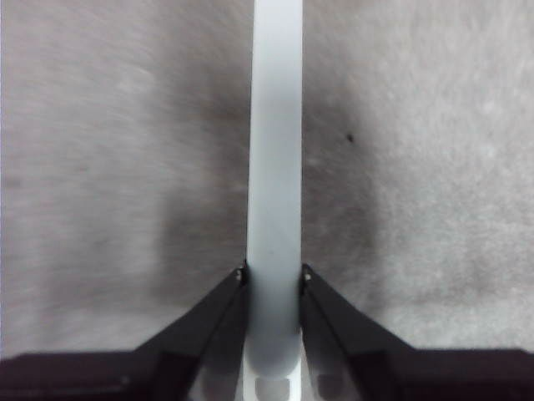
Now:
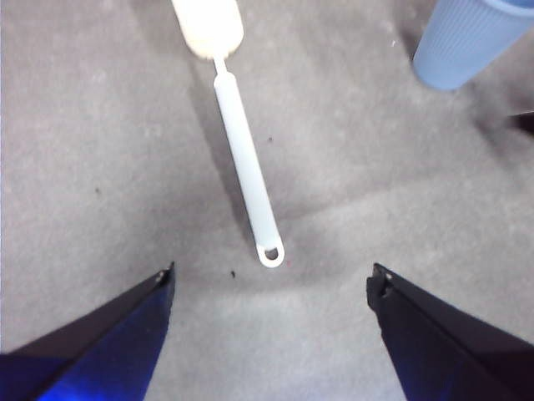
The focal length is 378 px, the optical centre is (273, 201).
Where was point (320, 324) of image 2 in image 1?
out of view
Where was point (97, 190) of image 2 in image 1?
[14, 181]
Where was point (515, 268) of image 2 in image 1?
out of view
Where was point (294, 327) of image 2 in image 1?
out of view
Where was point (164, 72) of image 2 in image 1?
out of view
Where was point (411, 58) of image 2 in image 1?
out of view
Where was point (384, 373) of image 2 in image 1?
on the gripper
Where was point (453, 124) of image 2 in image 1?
out of view
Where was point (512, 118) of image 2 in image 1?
out of view
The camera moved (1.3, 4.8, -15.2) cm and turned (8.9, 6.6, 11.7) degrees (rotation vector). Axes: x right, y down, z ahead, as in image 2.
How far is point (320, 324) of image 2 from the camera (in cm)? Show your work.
In image 1: out of view, so can't triangulate
Depth ≈ 27.7 cm
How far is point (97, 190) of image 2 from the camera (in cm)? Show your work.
In image 1: (14, 181)
Lens distortion: small
Without the rotation = (14, 181) rotated by (-8.9, -6.6, -11.7) degrees = (-53, 304)
Parallax in x = -53 - 97 = -150 px
Pixels from centre = -53 - 273 = -326 px
Depth = (focal length · move right - pixels from centre · move ahead) / parallax = (378 · 1.3 - (-326) · (-15.2)) / (-150) = (491.4 - 4955.2) / (-150) = -4463.8 / (-150) = 29.8 cm
